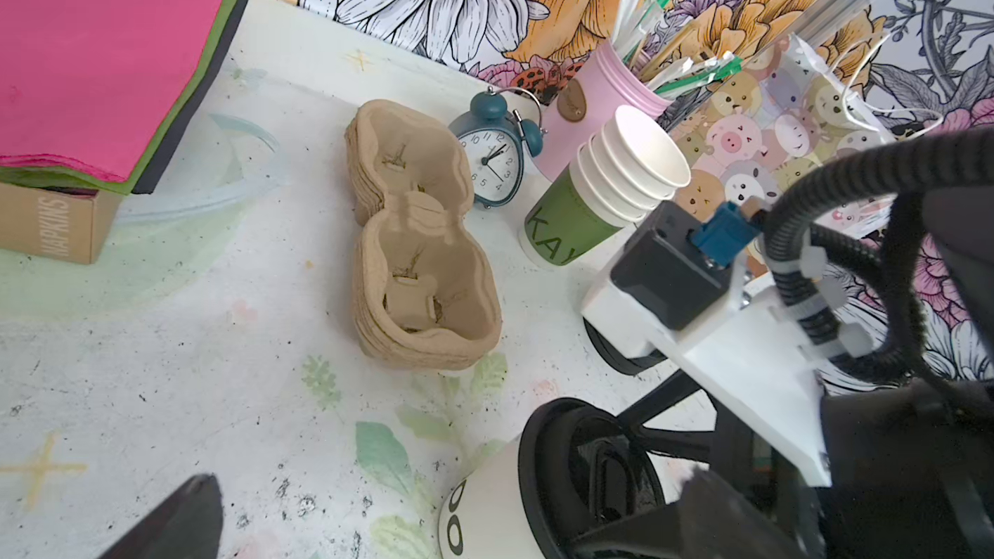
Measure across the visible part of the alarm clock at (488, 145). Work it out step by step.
True size: about 8.5 cm
Endpoints: (456, 119), (523, 175)
Apparent size = sqrt((523 - 456)^2 + (175 - 119)^2) = 87 px
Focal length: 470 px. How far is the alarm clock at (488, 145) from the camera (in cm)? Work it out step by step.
Depth = focal length * true size / apparent size = 470 * 8.5 / 87 = 45.9 cm
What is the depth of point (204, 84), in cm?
31.0
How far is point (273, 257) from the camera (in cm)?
34.2
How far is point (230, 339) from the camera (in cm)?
29.6
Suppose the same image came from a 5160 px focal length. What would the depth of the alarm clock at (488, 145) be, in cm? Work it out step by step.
Depth = focal length * true size / apparent size = 5160 * 8.5 / 87 = 504.1 cm
